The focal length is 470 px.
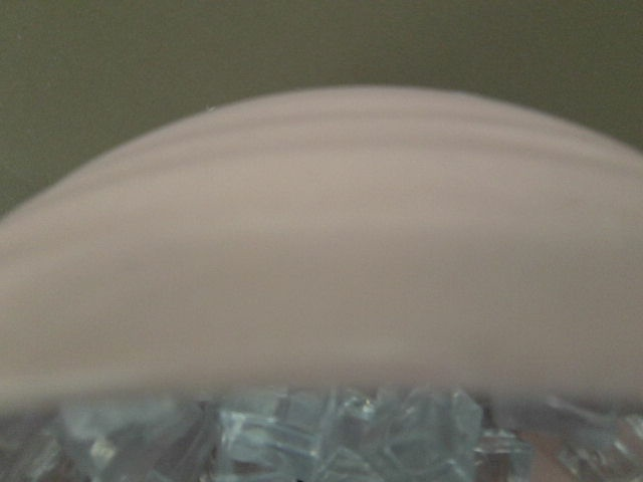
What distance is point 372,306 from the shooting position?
155 millimetres

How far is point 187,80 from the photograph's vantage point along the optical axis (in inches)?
6.14

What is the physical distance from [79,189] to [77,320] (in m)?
0.049

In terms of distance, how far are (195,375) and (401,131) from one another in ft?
0.366

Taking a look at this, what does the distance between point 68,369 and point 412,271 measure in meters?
0.127

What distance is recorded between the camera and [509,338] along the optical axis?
0.514ft

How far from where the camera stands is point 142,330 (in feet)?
0.535

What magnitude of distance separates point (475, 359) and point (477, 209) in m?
0.051

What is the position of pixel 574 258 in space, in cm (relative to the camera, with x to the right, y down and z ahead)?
(8.5, 0.5, 15.7)

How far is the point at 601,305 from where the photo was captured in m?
0.158

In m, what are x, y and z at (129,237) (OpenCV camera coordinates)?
(-0.068, -0.002, 0.165)

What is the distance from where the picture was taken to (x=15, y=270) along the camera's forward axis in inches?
6.76

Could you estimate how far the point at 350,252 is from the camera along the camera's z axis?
155mm

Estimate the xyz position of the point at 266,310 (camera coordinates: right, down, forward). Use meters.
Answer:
(-0.019, 0.023, 0.157)

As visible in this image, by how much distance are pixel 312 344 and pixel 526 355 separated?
0.072 meters

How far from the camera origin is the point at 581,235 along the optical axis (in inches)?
6.22

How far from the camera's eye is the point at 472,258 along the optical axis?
155mm

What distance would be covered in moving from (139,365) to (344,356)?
0.236 feet
